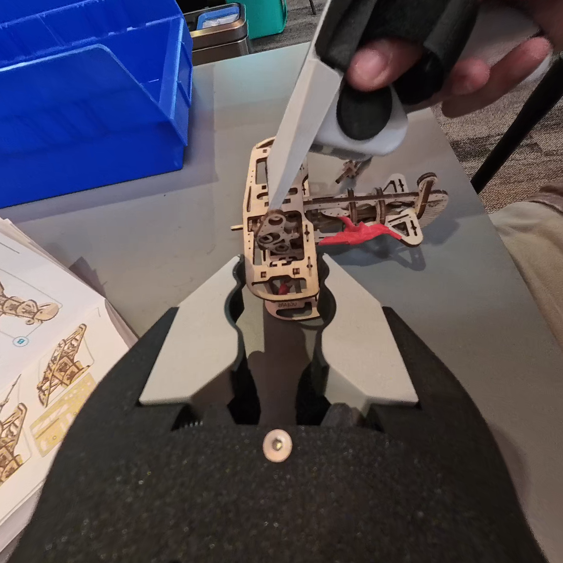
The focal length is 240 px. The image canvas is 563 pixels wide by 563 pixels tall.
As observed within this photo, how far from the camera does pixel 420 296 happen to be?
15.8 centimetres

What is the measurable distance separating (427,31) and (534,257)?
18.2 cm

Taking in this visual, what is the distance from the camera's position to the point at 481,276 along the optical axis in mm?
158

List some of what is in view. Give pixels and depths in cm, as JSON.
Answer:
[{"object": "red strip", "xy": [359, 234], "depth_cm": 14.8}, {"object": "grey table", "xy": [137, 231], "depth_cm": 21.7}, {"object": "open instruction booklet", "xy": [45, 350], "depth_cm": 17.4}, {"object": "wooden biplane model", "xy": [374, 210], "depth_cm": 15.3}, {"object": "blue bin", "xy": [91, 106], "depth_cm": 17.6}]

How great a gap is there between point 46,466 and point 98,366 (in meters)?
0.053

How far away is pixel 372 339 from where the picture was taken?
8.0 cm

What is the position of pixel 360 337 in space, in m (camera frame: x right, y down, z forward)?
(0.027, 0.019, 0.081)

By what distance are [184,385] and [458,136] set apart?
4.757 ft

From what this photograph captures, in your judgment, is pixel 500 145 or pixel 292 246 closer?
pixel 292 246

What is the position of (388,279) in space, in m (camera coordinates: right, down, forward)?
(0.075, -0.002, 0.167)

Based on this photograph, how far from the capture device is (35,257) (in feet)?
0.534

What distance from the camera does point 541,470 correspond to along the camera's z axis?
0.381 feet

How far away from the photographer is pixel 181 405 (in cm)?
6.1

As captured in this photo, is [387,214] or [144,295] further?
[144,295]

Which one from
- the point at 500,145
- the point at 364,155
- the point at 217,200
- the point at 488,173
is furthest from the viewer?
the point at 488,173

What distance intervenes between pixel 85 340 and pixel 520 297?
288mm

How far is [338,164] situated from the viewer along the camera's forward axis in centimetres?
21.7

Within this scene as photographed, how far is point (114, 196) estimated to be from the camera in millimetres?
241
